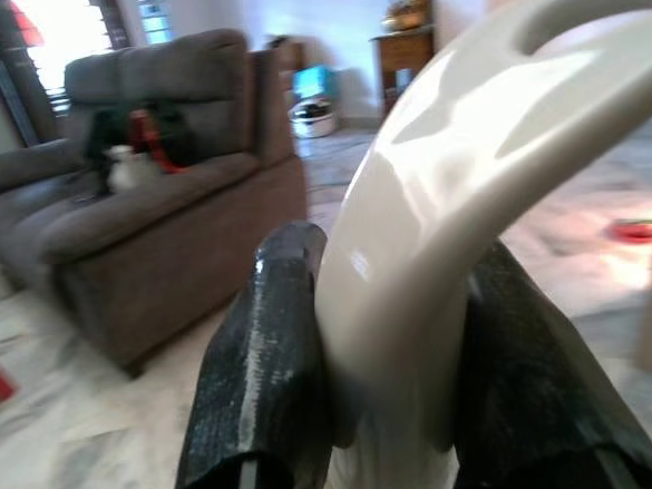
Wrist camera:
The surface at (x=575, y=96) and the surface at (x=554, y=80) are 0.7 centimetres apart.
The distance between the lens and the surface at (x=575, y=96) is 7.3 centimetres.
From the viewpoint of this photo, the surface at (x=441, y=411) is 6.8 centimetres away.
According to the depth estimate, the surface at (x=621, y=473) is 7.6 centimetres from the camera.
